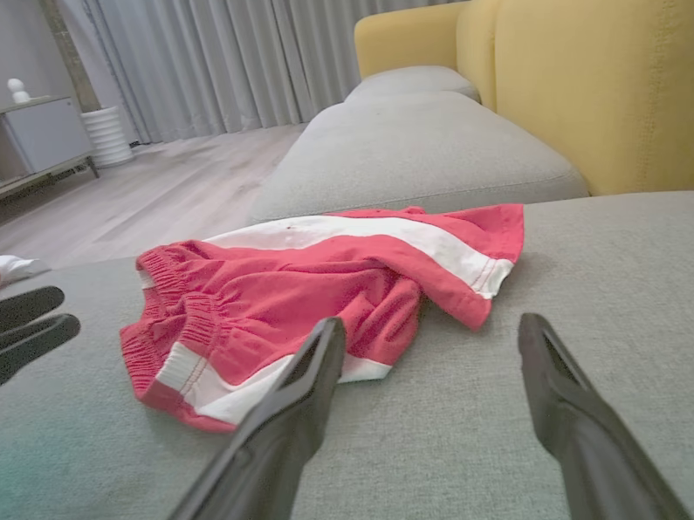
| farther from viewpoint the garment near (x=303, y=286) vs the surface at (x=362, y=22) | The surface at (x=362, y=22) |
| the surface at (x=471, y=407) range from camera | 0.21 m |
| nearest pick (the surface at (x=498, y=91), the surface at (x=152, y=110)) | The surface at (x=498, y=91) |
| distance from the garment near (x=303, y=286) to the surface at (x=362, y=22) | 2.92 m |
